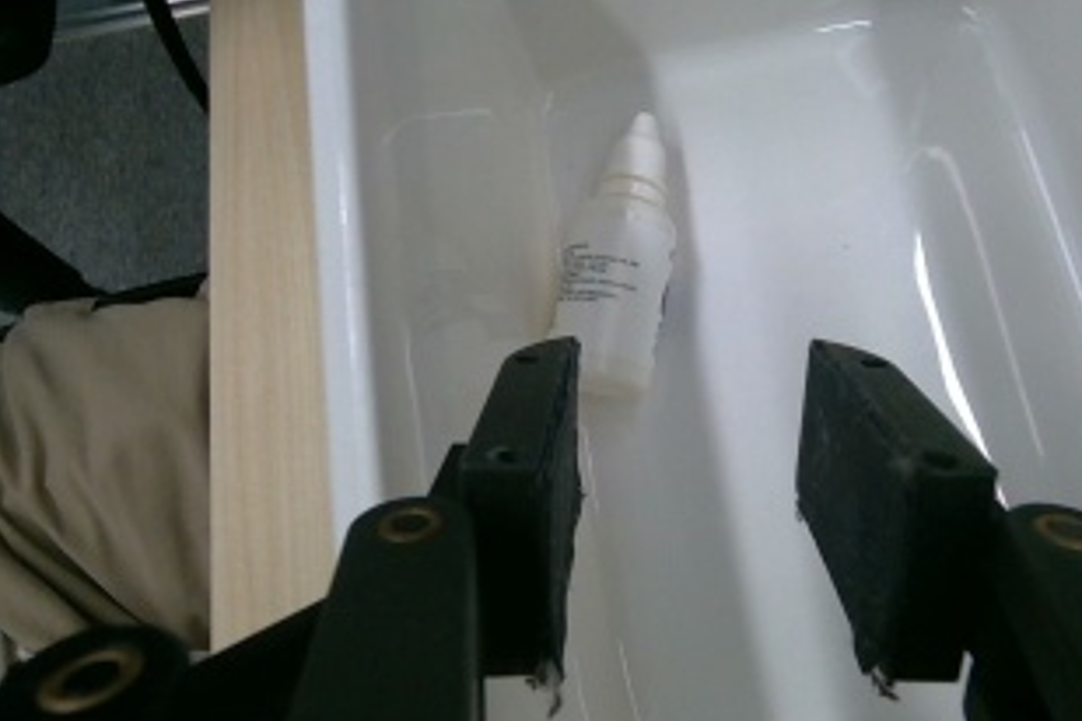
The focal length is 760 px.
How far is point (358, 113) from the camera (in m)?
0.12
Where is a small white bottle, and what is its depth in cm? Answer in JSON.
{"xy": [625, 232], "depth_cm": 21.1}
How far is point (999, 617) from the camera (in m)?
0.07
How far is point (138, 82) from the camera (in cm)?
112.6
